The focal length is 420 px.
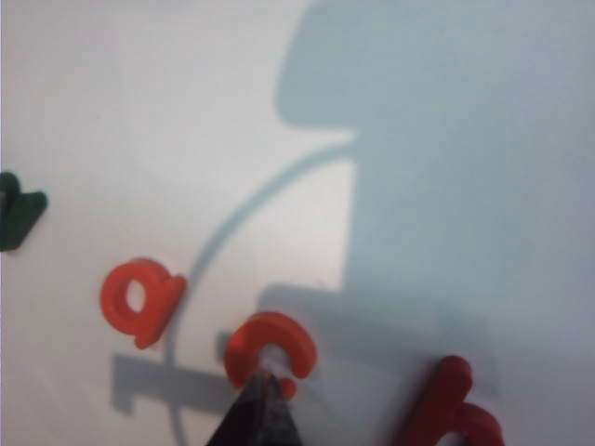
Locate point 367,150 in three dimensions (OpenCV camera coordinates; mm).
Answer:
(15, -17, 99)

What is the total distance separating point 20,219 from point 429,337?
0.12 metres

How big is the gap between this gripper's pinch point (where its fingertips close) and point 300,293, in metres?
0.02

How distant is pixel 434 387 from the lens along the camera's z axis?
0.10 meters

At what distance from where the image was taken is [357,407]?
0.351 feet

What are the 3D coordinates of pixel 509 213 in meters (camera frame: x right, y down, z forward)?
(0.044, -0.002, 0.092)

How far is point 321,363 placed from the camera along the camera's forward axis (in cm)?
10.9

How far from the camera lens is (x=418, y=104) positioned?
0.310 ft

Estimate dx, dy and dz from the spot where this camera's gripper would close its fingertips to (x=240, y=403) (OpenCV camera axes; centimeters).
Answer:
(-0.4, -0.1, -1.1)

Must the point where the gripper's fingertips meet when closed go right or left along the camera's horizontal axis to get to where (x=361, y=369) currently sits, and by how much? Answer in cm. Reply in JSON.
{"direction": "right", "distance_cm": 2.3}

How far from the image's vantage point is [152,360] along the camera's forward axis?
0.12 metres

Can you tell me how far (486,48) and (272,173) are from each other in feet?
0.18

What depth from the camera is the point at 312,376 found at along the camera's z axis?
0.11 meters

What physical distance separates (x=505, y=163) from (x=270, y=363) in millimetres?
74

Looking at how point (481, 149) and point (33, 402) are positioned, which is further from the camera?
point (33, 402)

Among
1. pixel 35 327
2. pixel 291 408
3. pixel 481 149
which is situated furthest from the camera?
pixel 35 327

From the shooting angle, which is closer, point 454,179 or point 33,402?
point 454,179

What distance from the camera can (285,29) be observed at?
0.10 metres

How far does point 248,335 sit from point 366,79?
0.07m

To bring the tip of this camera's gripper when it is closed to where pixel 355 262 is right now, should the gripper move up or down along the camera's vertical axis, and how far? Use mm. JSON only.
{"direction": "up", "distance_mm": 27}

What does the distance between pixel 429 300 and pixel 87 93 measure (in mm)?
108

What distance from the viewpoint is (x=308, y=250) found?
10.6 cm

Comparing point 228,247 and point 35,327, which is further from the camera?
point 35,327

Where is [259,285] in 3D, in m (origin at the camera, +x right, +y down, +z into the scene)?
(-0.011, 0.017, 0.111)

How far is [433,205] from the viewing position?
9.6 cm

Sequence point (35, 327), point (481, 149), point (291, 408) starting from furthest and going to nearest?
point (35, 327) > point (291, 408) > point (481, 149)

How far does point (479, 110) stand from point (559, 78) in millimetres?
16
